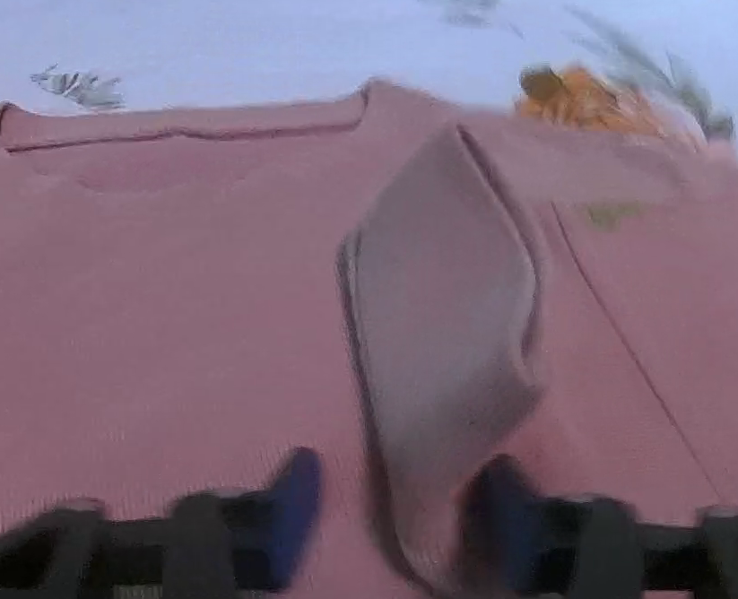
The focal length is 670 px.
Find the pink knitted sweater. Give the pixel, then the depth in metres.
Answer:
(63, 329), 0.182 metres

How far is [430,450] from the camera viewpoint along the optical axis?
0.142 metres

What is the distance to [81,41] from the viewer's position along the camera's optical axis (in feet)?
1.029

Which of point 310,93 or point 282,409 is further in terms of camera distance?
point 310,93

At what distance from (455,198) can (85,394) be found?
11.0 cm

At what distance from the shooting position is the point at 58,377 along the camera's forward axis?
6.69 inches

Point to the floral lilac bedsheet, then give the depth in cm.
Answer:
[242, 15], 34.4 cm

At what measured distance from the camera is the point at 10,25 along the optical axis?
1.070 feet

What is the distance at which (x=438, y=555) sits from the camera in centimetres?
13.6

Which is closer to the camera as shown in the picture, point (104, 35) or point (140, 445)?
point (140, 445)

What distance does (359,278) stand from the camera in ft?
0.634

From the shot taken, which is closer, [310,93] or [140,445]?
[140,445]

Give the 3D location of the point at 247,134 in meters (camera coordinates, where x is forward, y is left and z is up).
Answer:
(0.263, 0.050, 0.067)

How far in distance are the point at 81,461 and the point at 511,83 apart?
274 millimetres

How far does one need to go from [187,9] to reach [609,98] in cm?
24.2

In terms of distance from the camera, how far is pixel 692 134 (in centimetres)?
32.3

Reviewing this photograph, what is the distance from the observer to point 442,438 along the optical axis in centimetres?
14.1

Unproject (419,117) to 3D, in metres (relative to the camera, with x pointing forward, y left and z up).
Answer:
(0.283, -0.021, 0.080)

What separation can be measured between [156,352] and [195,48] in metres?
0.197
